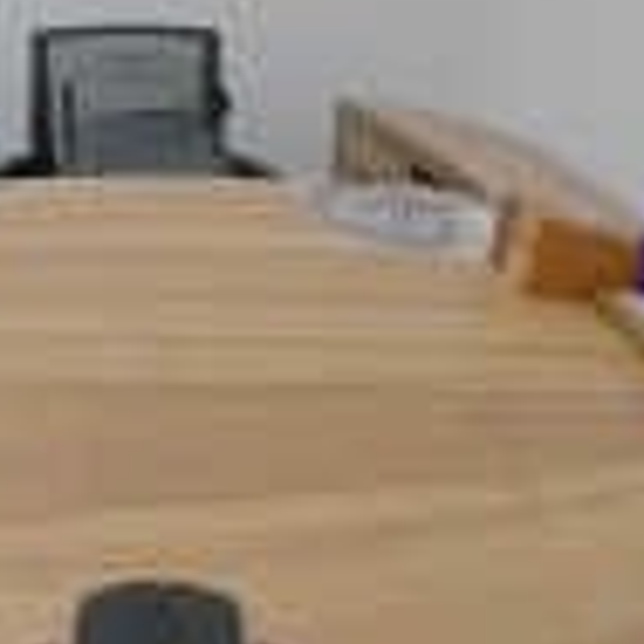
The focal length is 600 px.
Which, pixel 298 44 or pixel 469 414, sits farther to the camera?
pixel 298 44

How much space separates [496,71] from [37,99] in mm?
1207

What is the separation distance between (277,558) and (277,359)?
0.474ft

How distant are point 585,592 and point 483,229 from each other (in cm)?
46.8

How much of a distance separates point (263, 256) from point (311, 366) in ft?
0.489

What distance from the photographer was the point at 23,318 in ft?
1.129

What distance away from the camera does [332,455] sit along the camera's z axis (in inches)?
11.42

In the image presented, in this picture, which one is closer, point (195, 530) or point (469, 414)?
point (195, 530)

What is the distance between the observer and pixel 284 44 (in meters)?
1.629

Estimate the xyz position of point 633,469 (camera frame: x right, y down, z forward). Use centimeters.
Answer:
(20.8, 8.0, 34.0)

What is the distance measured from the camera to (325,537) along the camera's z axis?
0.803 feet

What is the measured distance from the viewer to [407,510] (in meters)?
0.269

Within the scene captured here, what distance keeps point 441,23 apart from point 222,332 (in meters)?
1.714

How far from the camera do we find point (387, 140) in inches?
46.56

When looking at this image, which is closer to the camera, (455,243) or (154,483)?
(154,483)

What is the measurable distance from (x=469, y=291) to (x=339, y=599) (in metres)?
0.332

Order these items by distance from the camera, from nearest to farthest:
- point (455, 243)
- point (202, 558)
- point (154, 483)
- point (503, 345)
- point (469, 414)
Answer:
point (202, 558)
point (154, 483)
point (469, 414)
point (503, 345)
point (455, 243)

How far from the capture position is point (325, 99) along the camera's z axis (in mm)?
1741

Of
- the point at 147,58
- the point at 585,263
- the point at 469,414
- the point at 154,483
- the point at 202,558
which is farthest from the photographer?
the point at 147,58

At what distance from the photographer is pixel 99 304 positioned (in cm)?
37.3

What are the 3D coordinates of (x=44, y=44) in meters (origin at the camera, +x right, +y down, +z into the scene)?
(-0.554, -0.647, 1.128)

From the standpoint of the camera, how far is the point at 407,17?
1671 mm

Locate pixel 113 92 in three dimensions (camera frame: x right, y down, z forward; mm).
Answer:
(-388, -483, 1108)
